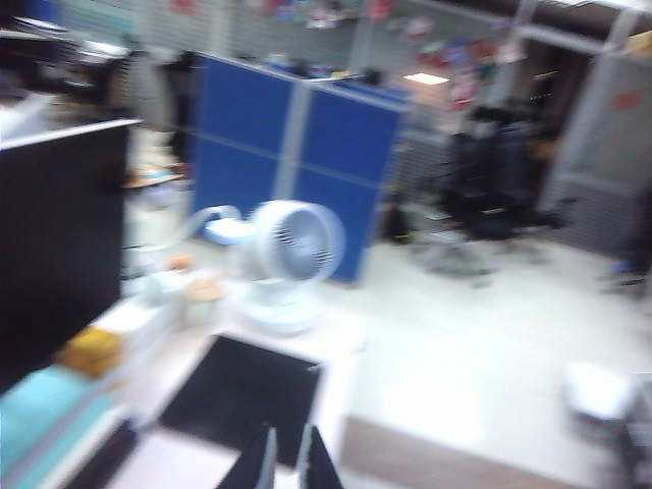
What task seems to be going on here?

Unclear; the gripper holds nothing visible

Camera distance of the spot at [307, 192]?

It's 2.81 metres away.

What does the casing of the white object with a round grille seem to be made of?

Plastic

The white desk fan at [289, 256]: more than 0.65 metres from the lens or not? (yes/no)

Yes.

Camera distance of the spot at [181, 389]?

Depth: 0.90 metres.

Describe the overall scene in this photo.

This is a blurry view of an office, with a white desk in the foreground holding a dark flat mat, a white fan and assorted small items. A blue partition stands behind the desk, and dark office chairs sit on a pale floor to the right. Colorful decorations hang along the glass walls in the background.

